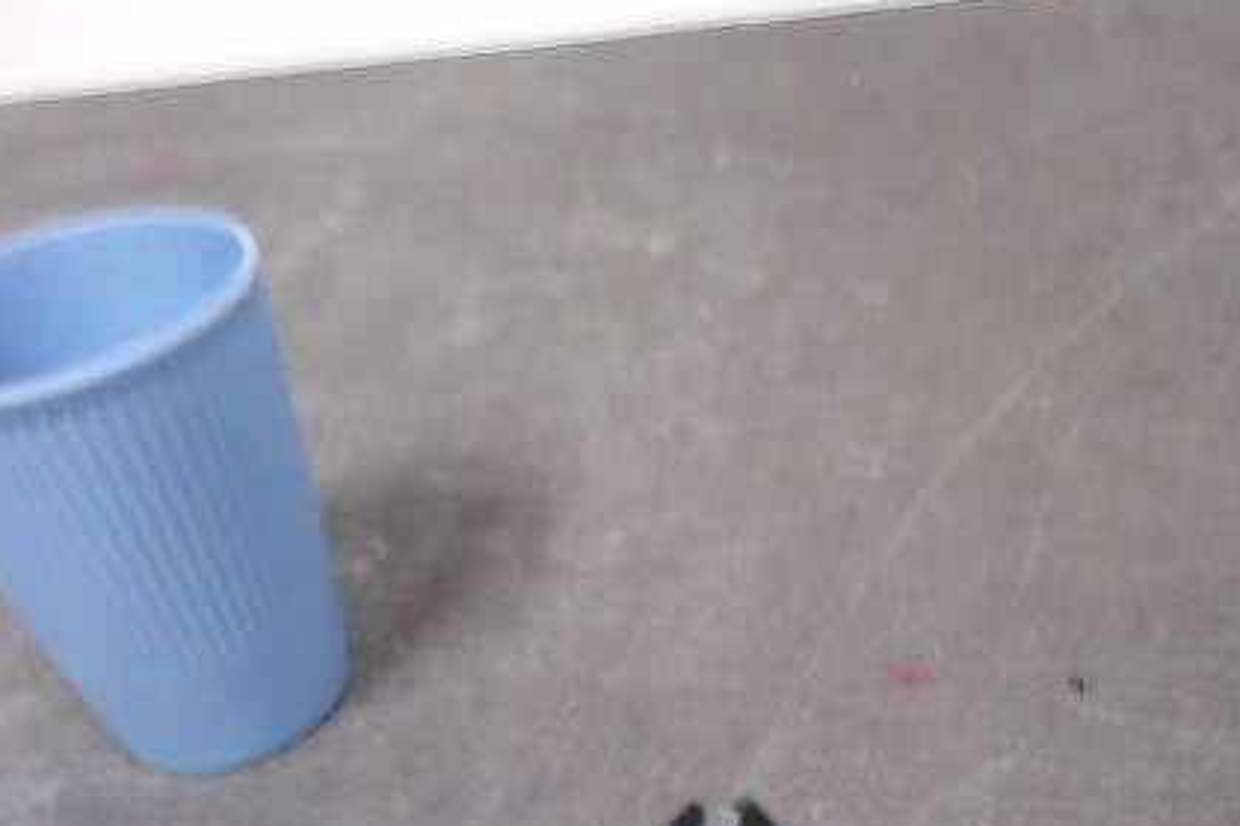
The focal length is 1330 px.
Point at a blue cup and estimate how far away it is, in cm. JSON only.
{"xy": [78, 389], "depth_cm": 24.1}
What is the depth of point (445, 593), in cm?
35.4
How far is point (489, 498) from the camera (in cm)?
38.8
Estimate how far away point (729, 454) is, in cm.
38.8
